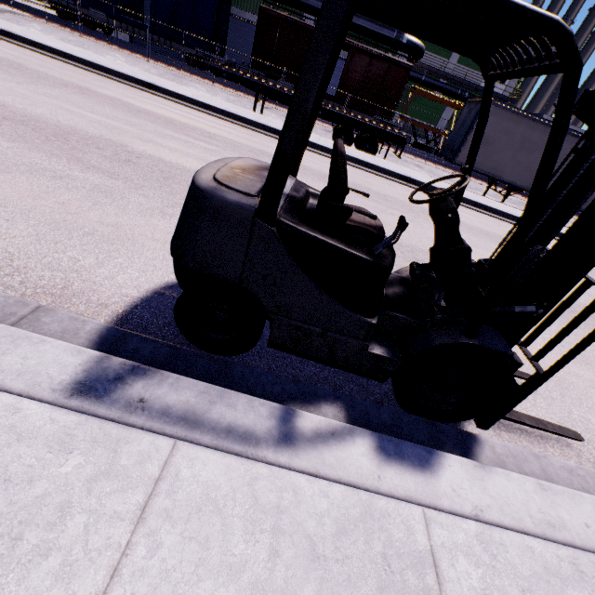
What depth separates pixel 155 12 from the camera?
2062 cm

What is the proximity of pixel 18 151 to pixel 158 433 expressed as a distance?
462 cm

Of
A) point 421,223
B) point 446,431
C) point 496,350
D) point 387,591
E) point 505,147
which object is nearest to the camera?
point 387,591

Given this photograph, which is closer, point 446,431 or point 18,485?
point 18,485

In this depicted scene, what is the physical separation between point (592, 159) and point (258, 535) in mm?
2707

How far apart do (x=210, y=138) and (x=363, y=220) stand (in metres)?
7.15

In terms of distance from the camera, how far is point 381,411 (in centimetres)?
214

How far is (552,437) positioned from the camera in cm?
258

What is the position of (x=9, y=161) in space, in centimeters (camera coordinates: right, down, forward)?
(-346, -164, 358)

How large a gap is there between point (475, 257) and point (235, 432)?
6.48 m

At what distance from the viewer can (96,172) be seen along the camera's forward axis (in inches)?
159

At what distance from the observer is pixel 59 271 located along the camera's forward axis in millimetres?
2393

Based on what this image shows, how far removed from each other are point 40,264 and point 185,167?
11.7 ft

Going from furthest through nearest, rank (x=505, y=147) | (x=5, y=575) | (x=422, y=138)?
(x=422, y=138), (x=505, y=147), (x=5, y=575)

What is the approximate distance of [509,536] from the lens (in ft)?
4.91

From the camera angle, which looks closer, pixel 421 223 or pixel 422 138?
pixel 421 223

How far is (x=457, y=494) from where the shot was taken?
157 cm

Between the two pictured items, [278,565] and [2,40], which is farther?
[2,40]

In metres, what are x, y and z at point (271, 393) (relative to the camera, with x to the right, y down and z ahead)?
(-0.18, 0.64, 1.98)

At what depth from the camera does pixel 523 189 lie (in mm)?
14852

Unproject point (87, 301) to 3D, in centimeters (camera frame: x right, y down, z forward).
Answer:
(-157, 3, 223)

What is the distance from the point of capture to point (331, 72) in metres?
1.98

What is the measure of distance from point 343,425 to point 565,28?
201cm
